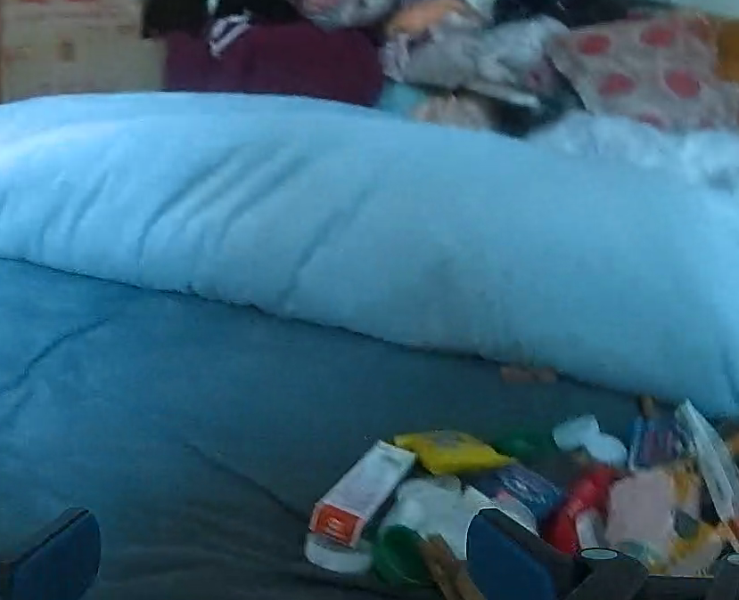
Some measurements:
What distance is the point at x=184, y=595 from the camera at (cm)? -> 31.8
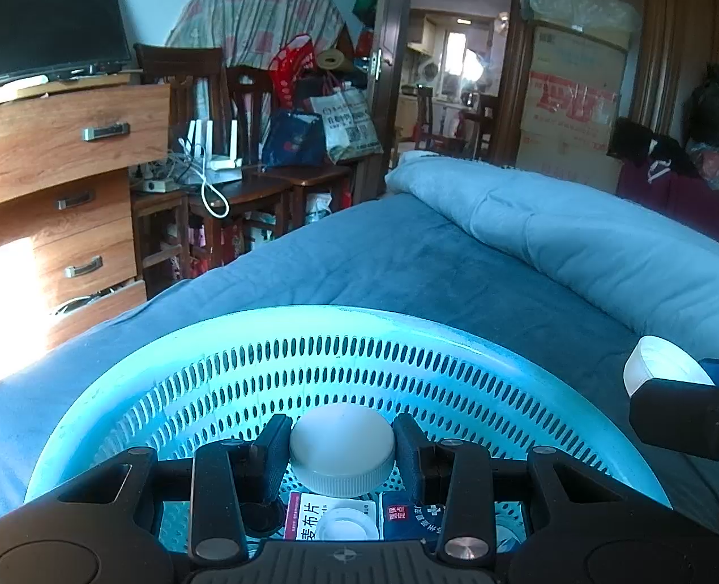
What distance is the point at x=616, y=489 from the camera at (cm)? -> 6.9
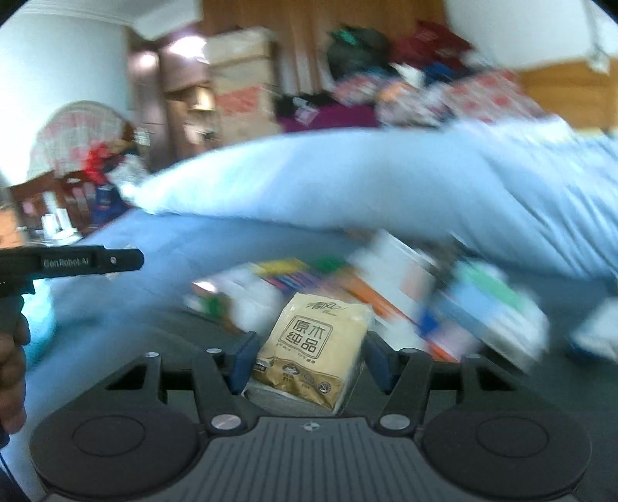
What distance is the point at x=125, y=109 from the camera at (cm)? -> 202.2
